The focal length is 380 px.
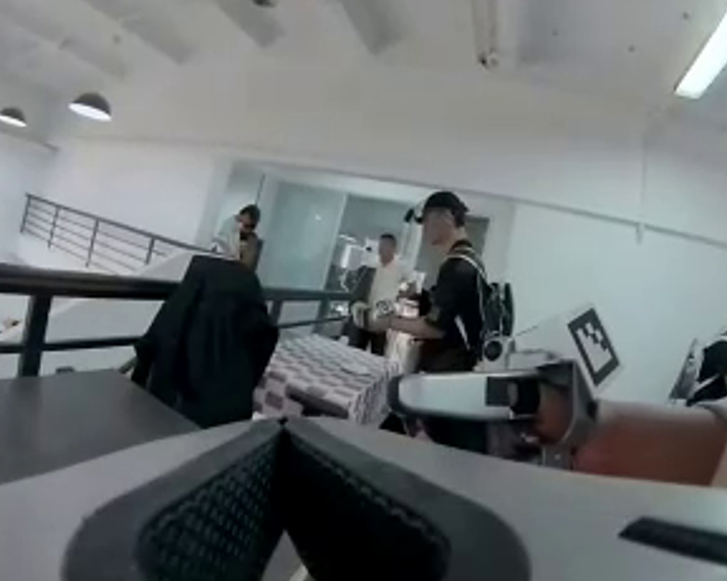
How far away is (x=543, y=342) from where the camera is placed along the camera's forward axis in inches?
12.33

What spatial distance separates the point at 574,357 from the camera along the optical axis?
0.303 m

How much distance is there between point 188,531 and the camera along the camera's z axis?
7.2 cm

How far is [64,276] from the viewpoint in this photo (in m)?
0.671

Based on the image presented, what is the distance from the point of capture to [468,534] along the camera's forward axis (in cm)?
6.9

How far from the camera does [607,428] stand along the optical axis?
1.006ft

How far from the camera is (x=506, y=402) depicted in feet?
0.927
